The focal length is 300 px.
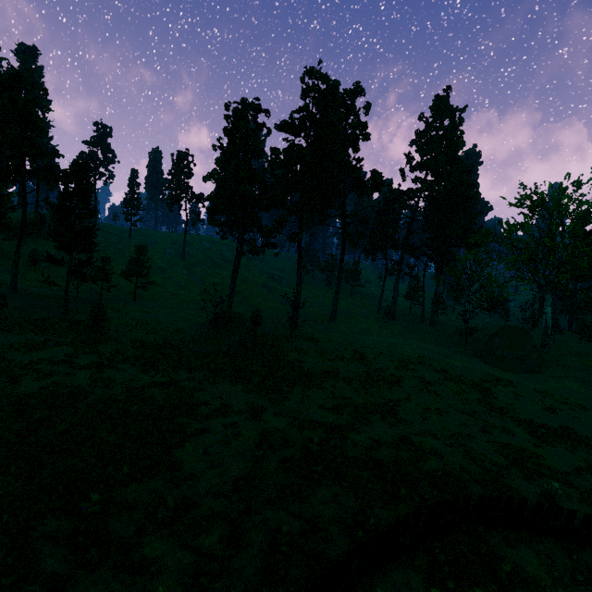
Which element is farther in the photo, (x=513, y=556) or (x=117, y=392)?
(x=117, y=392)

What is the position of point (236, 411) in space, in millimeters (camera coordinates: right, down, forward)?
(-3518, 6790, 17453)

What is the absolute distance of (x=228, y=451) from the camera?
12656 mm

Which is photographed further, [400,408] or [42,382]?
[400,408]

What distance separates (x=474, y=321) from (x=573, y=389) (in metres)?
40.3

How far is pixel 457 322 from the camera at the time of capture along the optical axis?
65250mm

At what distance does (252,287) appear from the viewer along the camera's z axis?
66.6 meters

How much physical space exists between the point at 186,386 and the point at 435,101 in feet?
208

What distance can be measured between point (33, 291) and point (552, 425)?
5489cm

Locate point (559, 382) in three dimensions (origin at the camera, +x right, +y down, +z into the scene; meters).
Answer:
(28.51, 9.37, 32.06)

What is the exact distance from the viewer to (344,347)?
3638 centimetres

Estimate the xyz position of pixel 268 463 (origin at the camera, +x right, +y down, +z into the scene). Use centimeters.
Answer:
(-107, 660, 1163)

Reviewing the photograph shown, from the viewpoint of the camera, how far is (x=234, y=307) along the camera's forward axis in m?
50.4

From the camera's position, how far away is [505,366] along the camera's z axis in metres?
35.7

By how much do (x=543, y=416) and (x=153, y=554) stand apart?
95.0ft

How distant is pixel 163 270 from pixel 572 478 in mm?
65076

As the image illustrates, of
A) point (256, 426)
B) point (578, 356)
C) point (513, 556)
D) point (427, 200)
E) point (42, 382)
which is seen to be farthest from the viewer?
point (427, 200)

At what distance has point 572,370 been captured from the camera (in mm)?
34156

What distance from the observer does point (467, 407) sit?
23609mm

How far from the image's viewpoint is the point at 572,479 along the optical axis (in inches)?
623

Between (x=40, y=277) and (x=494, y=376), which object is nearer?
(x=494, y=376)

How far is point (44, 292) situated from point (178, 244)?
1708 inches

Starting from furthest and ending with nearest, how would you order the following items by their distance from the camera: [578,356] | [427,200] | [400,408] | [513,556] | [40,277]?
[427,200] → [40,277] → [578,356] → [400,408] → [513,556]
